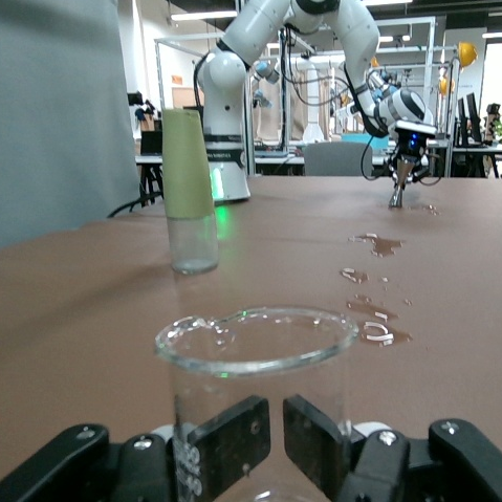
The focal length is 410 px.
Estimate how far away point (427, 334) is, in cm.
42.6
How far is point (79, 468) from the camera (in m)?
0.094
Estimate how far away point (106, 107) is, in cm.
180.2
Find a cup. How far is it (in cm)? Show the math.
Position in the image: (263, 423)
Edge pixels: (174, 404), (345, 404)
Size in pixels = 345 - 174 = 171 px
Real size: about 4.3 cm
Depth = focal length * real size / size in pixels = 410 * 4.3 / 171 = 10.3 cm
